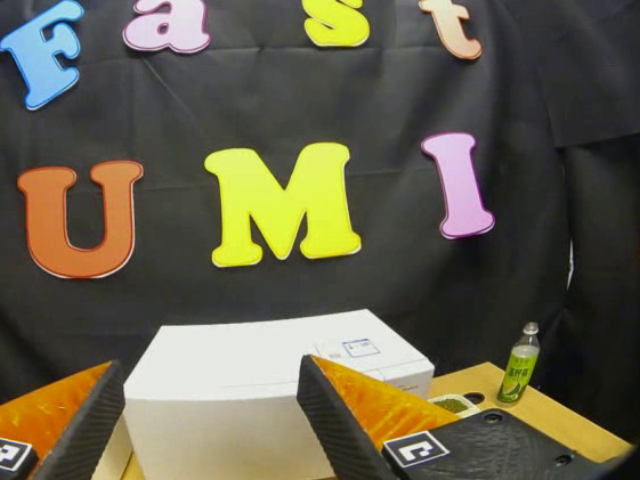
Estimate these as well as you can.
The camera is separated from the surface at (342, 356) by 47.2 cm.
Out of the surface at (120, 146) and the white microwave at (218, 413), closest to the camera is the white microwave at (218, 413).
From the viewpoint of this photo, the surface at (167, 343) is 51.1 cm away.
The distance from the white microwave at (218, 413) to the surface at (167, 343) is 19.9 cm.
Along the optical axis, the surface at (513, 250) is offset behind the surface at (136, 285) by 21.3 cm.
Between the surface at (96, 205) and the surface at (236, 455), the object deeper in the scene is the surface at (96, 205).
The vector from the surface at (136, 285) to the surface at (96, 205) has a length of 21.8 cm.
Measured point to point, the surface at (236, 455) and the surface at (120, 146) are 71.2 cm apart.
